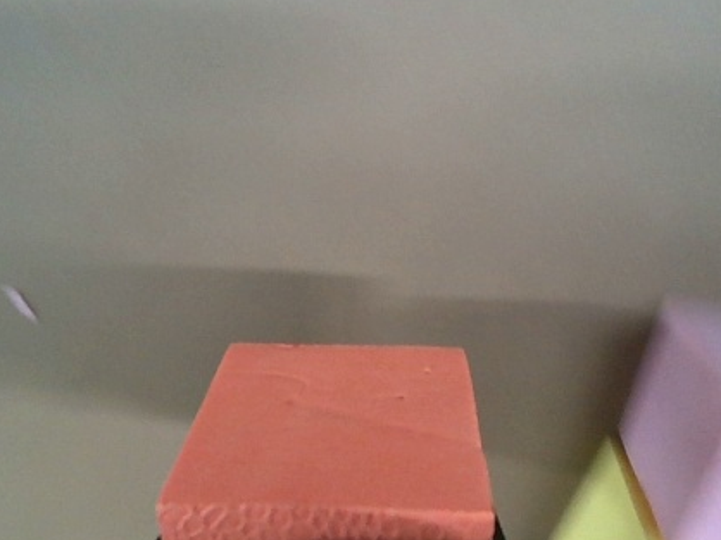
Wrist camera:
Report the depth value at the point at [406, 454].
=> about 0.124 meters
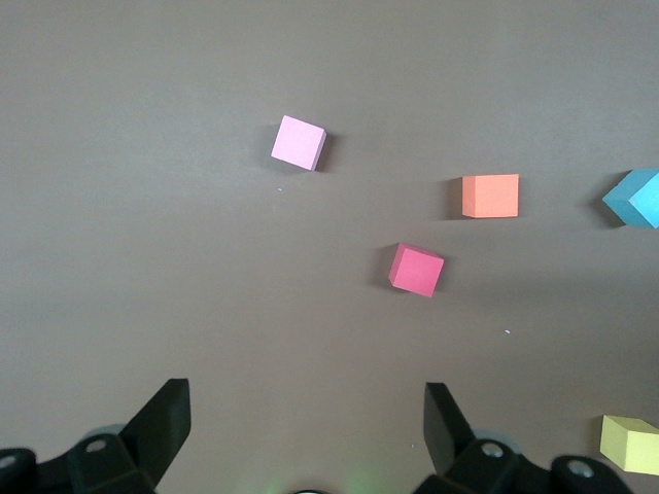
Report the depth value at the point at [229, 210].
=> about 0.642 meters
